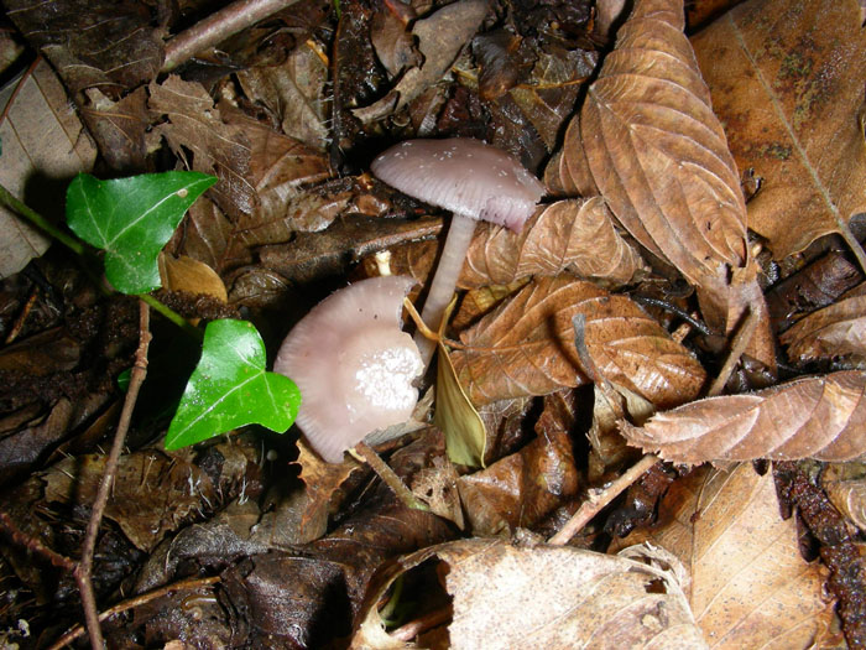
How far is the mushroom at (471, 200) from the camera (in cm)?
28.4
